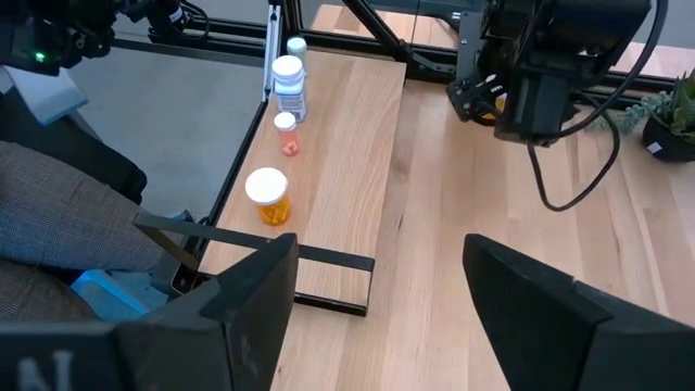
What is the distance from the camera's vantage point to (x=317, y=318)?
417 mm

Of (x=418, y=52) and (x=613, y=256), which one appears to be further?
(x=418, y=52)

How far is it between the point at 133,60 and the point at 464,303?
2286 millimetres

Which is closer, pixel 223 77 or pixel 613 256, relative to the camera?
pixel 613 256

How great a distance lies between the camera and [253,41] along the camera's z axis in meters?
0.665

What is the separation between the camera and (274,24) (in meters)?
0.573

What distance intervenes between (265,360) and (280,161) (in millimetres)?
417

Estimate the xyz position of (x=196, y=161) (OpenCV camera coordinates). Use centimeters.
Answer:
(-71.0, -13.6, 163.0)

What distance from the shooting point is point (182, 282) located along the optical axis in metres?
0.401

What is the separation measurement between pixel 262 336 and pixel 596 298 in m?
0.069

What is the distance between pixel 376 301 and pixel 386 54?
0.447 m

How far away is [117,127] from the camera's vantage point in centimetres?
174.2

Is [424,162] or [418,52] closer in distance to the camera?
[424,162]

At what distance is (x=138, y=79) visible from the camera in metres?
1.922

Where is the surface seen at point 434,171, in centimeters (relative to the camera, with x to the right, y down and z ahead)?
(13.1, -2.9, 52.8)

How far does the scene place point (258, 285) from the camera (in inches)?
2.90

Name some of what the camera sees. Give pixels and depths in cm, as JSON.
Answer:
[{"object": "orange bottle", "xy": [268, 196], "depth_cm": 37.5}]

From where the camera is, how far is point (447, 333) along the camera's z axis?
1.337 ft
